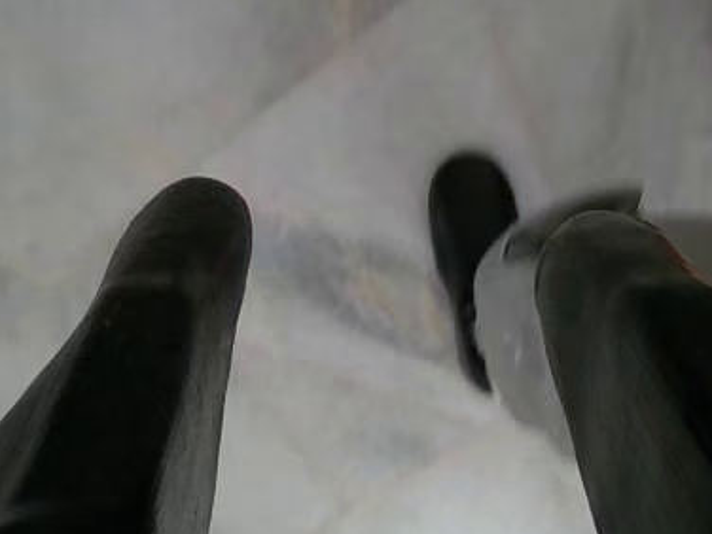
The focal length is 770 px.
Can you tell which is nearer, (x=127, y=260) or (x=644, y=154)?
(x=127, y=260)

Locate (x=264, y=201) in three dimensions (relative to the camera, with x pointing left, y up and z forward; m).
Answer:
(0.080, 0.056, 0.660)

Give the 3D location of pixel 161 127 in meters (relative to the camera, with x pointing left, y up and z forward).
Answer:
(0.169, 0.120, 0.655)

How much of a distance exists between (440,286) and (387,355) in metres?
0.075

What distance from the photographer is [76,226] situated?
67.7 centimetres

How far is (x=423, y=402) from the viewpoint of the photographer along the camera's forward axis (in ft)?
2.218

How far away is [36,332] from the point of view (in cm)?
69.6

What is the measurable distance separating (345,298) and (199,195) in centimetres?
57.0

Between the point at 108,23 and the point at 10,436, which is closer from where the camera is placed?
the point at 10,436

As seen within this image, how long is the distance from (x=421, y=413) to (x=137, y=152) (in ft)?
1.095

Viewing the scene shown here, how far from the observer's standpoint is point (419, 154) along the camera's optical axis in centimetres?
64.0

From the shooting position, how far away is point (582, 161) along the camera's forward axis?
628 millimetres

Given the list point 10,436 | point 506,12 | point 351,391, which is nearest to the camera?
point 10,436

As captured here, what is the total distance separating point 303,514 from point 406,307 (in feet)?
0.683

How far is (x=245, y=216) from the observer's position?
0.336ft

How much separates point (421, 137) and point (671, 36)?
0.212 m

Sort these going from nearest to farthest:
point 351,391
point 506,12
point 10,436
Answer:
point 10,436 → point 506,12 → point 351,391

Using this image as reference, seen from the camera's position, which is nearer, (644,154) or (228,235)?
(228,235)

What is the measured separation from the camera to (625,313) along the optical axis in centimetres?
7.8

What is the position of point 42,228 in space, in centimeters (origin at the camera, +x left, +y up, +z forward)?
(28.0, 3.5, 68.0)

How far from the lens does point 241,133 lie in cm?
65.0

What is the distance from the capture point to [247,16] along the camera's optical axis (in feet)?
2.071
